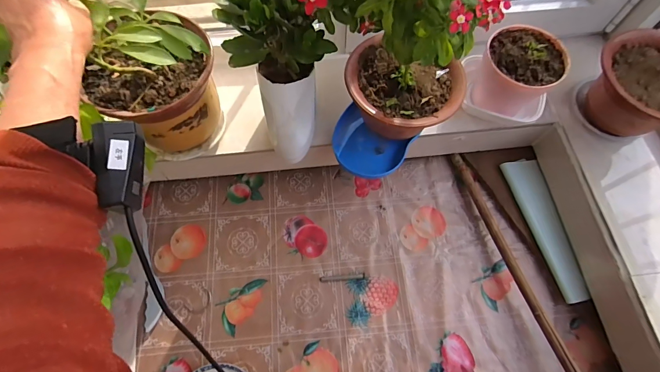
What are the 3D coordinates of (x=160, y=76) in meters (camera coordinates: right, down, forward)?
(-0.244, -0.157, 0.488)

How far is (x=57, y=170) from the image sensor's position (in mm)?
230

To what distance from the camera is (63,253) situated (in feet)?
0.698

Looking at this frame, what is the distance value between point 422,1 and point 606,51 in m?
0.460

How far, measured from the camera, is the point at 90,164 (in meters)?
0.254

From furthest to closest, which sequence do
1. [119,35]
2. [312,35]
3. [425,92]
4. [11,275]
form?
[425,92]
[312,35]
[119,35]
[11,275]

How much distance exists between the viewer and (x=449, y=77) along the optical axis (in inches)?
21.92

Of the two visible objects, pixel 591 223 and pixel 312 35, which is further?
pixel 591 223

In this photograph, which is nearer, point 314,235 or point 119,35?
point 119,35

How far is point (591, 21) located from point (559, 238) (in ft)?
1.566

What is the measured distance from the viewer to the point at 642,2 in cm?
67.2

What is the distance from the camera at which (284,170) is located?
757 millimetres

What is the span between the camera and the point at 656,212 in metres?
0.599

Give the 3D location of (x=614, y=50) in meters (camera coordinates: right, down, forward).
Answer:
(0.481, -0.228, 0.573)

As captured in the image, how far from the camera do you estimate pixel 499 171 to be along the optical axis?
0.729 meters

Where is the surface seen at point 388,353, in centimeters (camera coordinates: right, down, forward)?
(10.5, 30.2, 61.2)

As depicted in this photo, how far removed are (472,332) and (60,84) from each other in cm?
68.8

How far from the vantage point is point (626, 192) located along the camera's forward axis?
0.622m

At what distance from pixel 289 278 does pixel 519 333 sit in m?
0.446

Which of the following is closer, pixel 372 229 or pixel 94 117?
pixel 94 117

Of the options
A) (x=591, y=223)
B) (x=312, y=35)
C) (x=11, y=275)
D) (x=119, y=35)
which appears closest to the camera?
(x=11, y=275)

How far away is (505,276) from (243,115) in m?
0.595

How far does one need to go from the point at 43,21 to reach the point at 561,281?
0.824 meters
